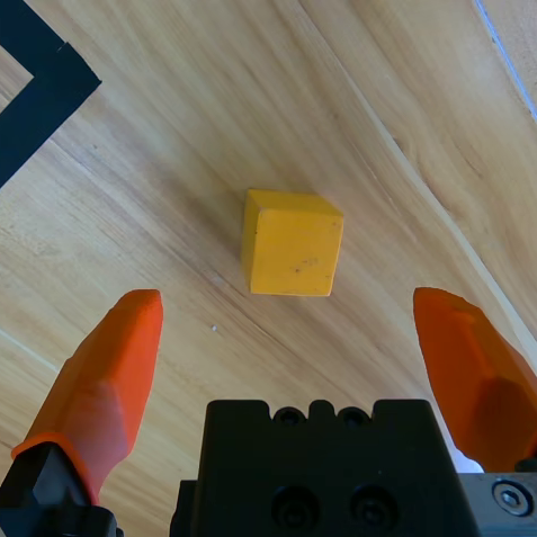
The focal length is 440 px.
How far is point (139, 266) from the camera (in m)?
0.230
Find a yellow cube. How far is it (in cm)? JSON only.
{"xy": [293, 241], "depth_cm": 19.8}
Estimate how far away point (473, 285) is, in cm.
27.3
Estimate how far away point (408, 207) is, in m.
0.243
